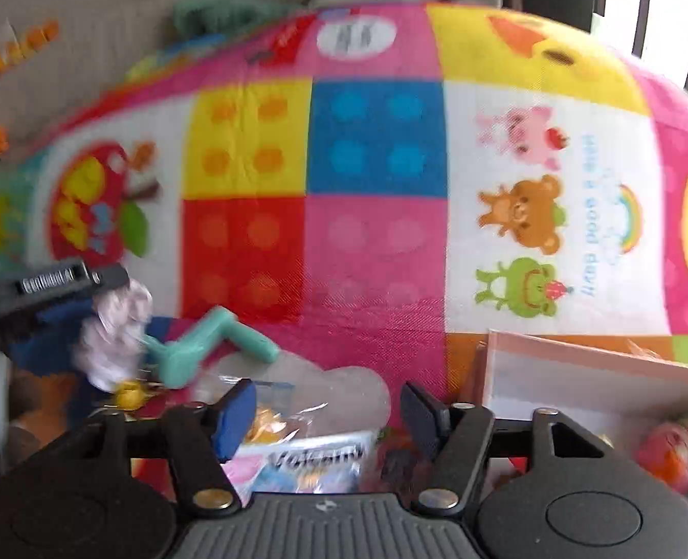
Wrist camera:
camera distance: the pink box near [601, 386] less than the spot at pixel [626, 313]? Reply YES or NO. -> YES.
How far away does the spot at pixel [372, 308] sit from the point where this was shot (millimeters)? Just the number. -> 259
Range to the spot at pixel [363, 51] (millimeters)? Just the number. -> 269
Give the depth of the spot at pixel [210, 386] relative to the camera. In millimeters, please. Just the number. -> 229
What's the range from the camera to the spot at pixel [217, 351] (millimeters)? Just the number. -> 247
